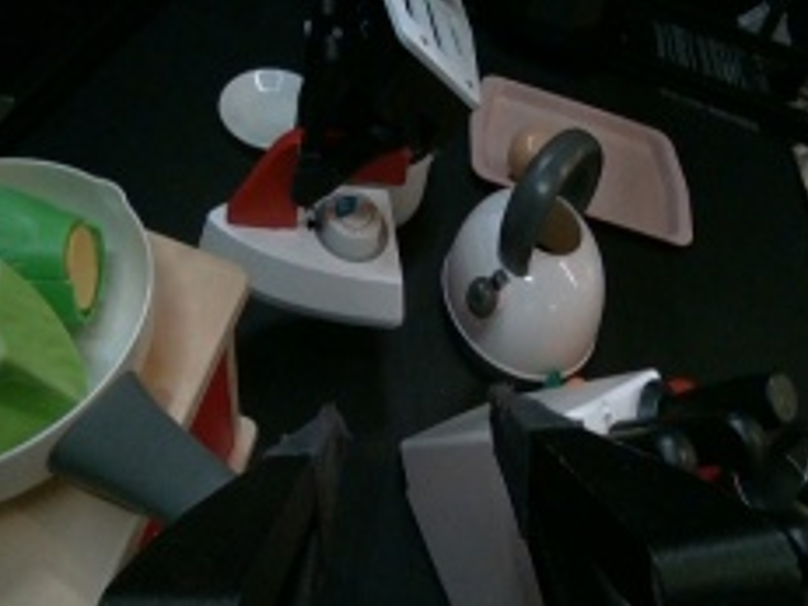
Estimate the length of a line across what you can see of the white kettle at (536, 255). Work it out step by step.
Real span ~ 10.7 cm
Edge pixels: (448, 258), (599, 254)
Span in the image = sqrt((599 - 448)**2 + (258 - 254)**2) = 151 px
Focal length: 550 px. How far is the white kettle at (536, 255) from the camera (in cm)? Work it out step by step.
Depth = focal length * real span / span in the image = 550 * 10.7 / 151 = 39.0 cm
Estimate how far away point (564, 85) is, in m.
0.649
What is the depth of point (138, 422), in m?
0.190
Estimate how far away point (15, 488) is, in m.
0.182
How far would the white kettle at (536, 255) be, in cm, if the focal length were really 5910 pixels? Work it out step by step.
Depth = focal length * real span / span in the image = 5910 * 10.7 / 151 = 418.8 cm
